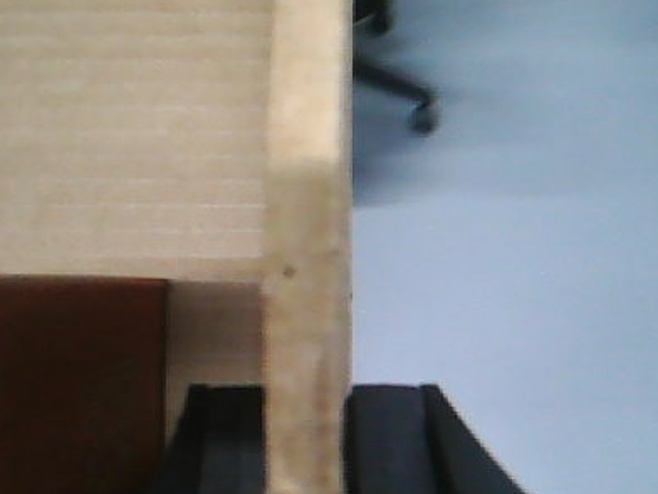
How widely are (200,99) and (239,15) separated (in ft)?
0.11

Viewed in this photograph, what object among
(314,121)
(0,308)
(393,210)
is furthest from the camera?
(393,210)

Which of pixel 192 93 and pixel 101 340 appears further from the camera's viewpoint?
pixel 192 93

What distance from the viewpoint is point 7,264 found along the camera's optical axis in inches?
10.76

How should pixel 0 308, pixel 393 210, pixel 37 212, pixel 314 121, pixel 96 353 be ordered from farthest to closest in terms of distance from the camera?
pixel 393 210, pixel 37 212, pixel 96 353, pixel 0 308, pixel 314 121

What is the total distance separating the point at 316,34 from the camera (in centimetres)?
8.6

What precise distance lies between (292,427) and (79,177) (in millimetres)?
216

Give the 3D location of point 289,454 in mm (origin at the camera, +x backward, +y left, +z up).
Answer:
(-79, 4, -20)

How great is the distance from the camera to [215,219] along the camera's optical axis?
0.28 m

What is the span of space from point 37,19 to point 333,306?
0.24 metres

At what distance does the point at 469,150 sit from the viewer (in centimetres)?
145.2

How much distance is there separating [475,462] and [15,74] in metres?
0.24

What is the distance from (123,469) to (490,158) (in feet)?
3.98

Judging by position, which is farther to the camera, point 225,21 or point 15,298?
point 225,21

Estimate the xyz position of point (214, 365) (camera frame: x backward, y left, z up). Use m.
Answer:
(-0.282, 0.039, -0.040)

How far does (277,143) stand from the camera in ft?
0.26

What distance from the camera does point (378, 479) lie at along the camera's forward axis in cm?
8.8

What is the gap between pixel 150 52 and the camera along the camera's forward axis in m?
0.28

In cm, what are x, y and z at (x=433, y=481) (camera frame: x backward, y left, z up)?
(-8.9, -1.1, -2.5)

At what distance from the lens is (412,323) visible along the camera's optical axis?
1.46 meters

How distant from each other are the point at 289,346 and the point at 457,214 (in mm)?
1333

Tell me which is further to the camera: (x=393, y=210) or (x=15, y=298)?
(x=393, y=210)

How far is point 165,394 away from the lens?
26.8 centimetres
